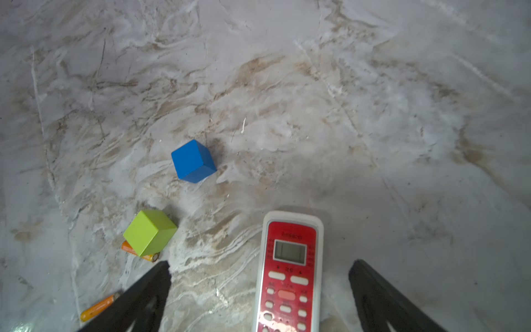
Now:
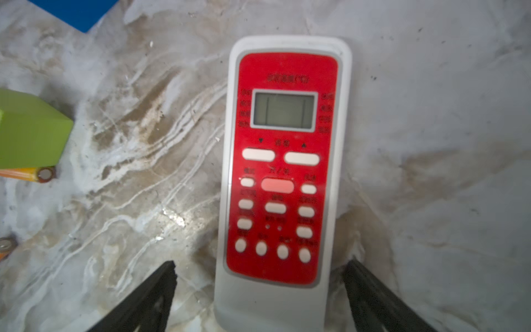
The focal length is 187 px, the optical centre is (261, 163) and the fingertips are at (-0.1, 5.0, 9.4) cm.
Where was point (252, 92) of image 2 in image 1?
[274, 240]
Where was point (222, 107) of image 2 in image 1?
[259, 237]
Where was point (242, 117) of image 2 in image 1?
[269, 253]
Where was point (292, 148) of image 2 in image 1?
[294, 273]
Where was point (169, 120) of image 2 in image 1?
[230, 238]
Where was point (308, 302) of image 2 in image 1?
out of view
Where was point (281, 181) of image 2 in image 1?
[288, 293]
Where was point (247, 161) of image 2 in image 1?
[270, 278]
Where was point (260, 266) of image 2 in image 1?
out of view
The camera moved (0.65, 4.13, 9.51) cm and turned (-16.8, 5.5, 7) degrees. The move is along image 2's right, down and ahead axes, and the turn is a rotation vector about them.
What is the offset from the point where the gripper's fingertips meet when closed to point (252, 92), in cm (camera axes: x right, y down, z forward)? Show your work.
Match in image 1: (274, 240)
Lens distortion: small, but non-square pixels can throw off triangulation
Depth by eye: about 8.4 cm
Right of the camera: about -0.4 cm
Down from the camera: about -3.0 cm
From the fingertips = (right, down, depth) - fingertips = (-0.4, -3.0, 8.4) - (-0.1, 5.0, 9.4) = (-0.3, -8.0, -1.0) cm
Between the fingers? no
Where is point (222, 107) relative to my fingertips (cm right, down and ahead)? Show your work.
Match in image 1: (259, 237)
Lens distortion: small, but non-square pixels can throw off triangulation
Depth by eye: about 10.1 cm
Right of the camera = (x - centre x) * depth / focal length = (222 - 261) * 10.1 / 187 = -2.1 cm
Down from the camera = (y - centre y) * depth / focal length = (107 - 163) * 10.1 / 187 = -3.0 cm
From the fingertips = (right, down, depth) - fingertips = (-2.1, -3.0, 10.1) - (-0.1, 5.0, 9.4) = (-2.0, -8.0, 0.7) cm
Between the fingers? no
